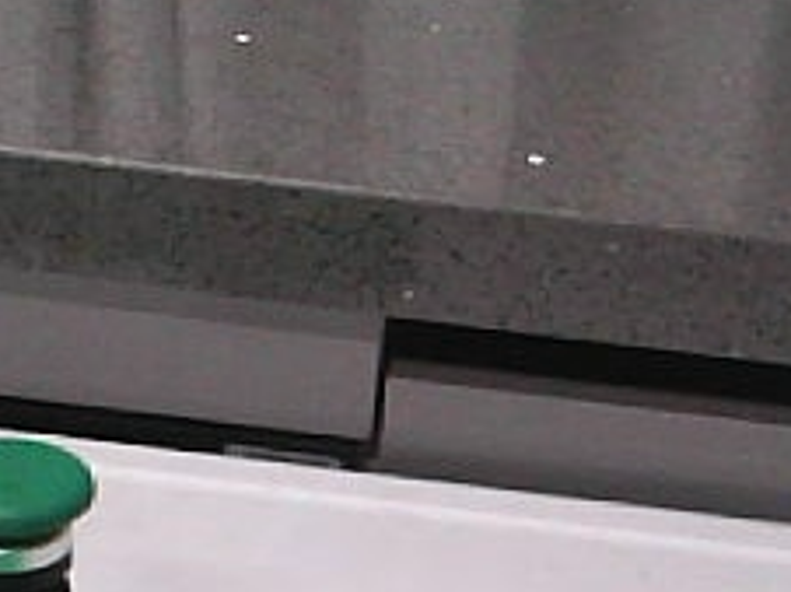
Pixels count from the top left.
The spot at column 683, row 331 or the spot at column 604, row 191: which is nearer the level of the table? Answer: Of the spot at column 683, row 331 and the spot at column 604, row 191, the spot at column 683, row 331 is lower.
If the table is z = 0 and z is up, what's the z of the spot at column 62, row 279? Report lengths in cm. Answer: Measured up from the table, the spot at column 62, row 279 is at 5.2 cm.
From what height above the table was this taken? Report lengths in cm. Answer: The camera is 26.7 cm above the table.
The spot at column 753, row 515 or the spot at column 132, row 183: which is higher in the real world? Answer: The one that's higher is the spot at column 132, row 183.
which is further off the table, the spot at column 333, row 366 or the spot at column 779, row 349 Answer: Of the spot at column 333, row 366 and the spot at column 779, row 349, the spot at column 779, row 349 is higher.
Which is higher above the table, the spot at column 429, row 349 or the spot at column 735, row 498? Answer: Of the spot at column 429, row 349 and the spot at column 735, row 498, the spot at column 429, row 349 is higher.
